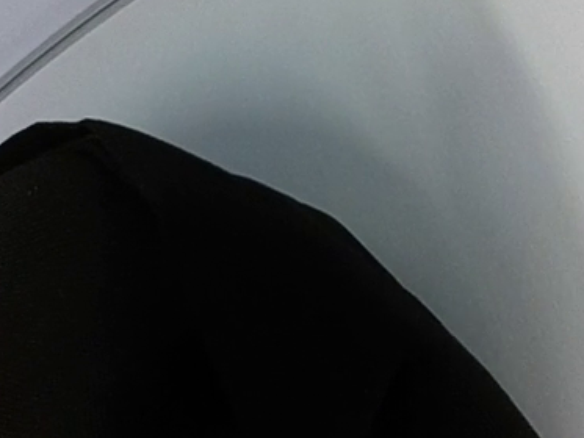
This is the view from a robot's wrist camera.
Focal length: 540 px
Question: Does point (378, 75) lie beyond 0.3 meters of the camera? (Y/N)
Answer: N

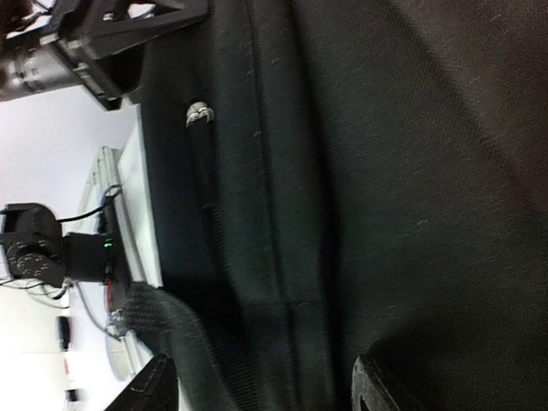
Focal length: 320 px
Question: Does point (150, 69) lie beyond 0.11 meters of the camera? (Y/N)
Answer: Y

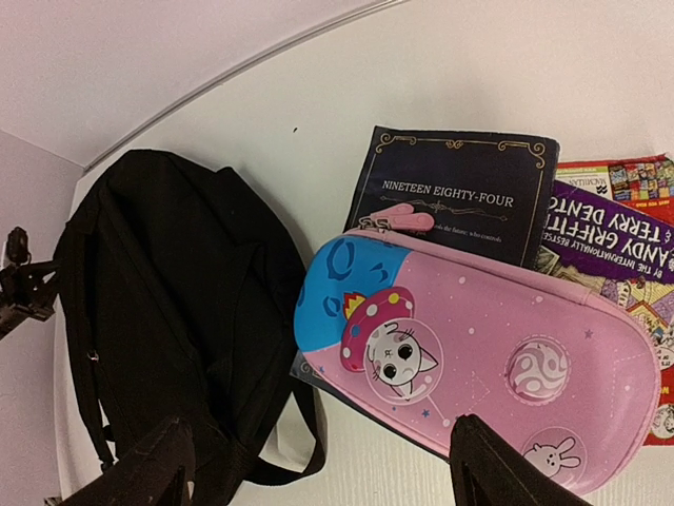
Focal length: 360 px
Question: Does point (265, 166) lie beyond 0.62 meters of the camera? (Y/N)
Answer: N

